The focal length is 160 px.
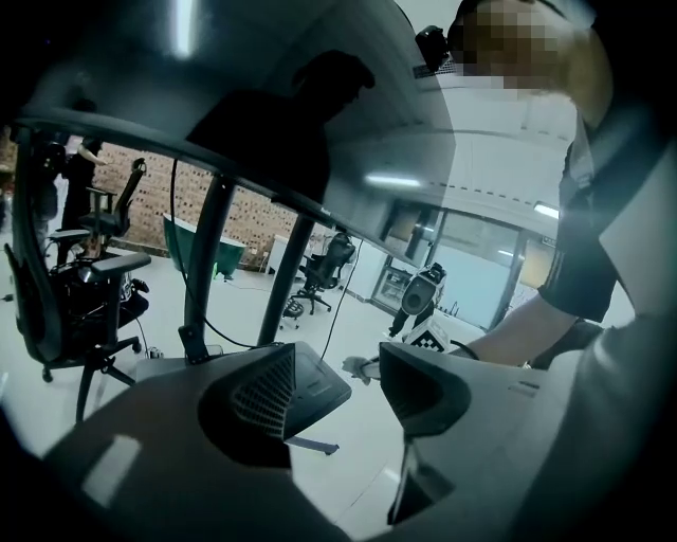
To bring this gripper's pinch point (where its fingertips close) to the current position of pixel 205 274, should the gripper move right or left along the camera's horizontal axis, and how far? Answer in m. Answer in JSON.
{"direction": "left", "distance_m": 0.271}

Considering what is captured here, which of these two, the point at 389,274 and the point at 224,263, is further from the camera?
the point at 389,274

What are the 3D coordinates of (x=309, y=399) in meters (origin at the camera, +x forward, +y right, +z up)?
(0.302, -0.068, -0.298)

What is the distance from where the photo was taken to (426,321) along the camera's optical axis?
11.31 inches

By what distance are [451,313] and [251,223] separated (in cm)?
424.6

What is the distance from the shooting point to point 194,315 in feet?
0.87

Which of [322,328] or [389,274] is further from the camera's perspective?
[389,274]

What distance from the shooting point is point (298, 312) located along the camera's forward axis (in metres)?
1.65

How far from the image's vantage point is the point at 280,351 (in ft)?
0.25

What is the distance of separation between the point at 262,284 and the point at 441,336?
8.908 ft

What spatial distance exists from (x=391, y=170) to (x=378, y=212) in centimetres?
10.4

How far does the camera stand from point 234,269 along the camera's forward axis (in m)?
2.27

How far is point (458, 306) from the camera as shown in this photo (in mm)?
2734

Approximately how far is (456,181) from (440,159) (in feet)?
9.51

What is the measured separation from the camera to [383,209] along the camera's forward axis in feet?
1.16

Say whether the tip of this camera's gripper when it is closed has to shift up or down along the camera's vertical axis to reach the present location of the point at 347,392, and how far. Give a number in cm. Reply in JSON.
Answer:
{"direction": "down", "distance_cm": 27.3}

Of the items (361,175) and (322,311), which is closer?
(361,175)

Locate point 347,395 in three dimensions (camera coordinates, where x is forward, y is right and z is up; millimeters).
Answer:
(356, 22, -333)

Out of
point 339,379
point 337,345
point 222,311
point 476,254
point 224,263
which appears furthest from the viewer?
point 476,254

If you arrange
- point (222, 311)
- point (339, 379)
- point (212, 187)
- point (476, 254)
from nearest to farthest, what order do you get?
point (212, 187) → point (339, 379) → point (222, 311) → point (476, 254)

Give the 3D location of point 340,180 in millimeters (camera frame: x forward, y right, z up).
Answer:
(243, 1, 146)

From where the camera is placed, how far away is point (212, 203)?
228 millimetres

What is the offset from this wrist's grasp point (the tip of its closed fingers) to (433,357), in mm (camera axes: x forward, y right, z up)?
(-50, 34, 14)

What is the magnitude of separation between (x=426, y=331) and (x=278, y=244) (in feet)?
10.21

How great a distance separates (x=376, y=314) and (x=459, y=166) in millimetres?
3108

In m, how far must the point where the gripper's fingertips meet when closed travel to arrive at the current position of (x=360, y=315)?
2.81

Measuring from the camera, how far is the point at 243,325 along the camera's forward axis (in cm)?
135.6
